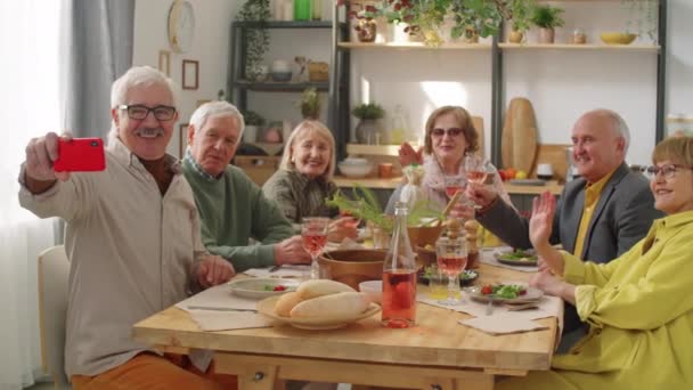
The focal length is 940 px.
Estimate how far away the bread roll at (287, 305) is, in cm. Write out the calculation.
Edges: (296, 291), (278, 315)
Actual span ~ 6.6 cm
Span in the image = sqrt((296 - 278)**2 + (315 - 291)**2) = 30 px
Distance from the camera = focal length * actual span / span in the image = 940 * 6.6 / 30 = 206.8 cm
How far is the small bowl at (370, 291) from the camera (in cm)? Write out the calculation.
Edges: (358, 287), (382, 287)
Actual span ~ 6.0 cm
Span in the image = 382 - 358 = 24 px
Distance from the camera = focal length * actual span / span in the image = 940 * 6.0 / 24 = 235.0 cm
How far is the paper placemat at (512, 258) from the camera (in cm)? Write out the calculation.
Edges: (479, 253), (537, 262)
Actual span ~ 19.3 cm
Span in the image = sqrt((537 - 479)**2 + (262 - 253)**2) = 59 px
Distance from the camera = focal length * actual span / span in the image = 940 * 19.3 / 59 = 307.5 cm
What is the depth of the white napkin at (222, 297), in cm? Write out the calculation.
Edges: (177, 304), (256, 305)
Actual span ~ 19.8 cm
Span in the image = sqrt((256 - 177)**2 + (305 - 304)**2) = 79 px
Distance from the camera = focal length * actual span / span in the image = 940 * 19.8 / 79 = 235.6 cm
